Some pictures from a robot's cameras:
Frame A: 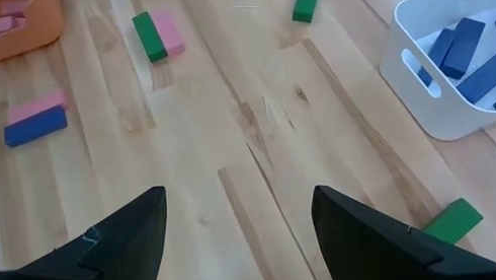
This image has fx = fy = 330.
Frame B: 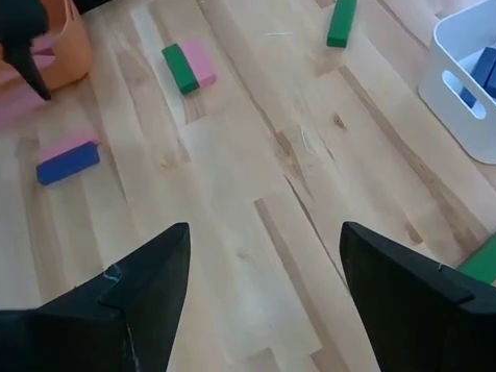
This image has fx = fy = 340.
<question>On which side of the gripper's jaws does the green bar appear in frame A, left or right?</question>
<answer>left</answer>
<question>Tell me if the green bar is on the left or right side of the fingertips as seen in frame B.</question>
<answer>right</answer>
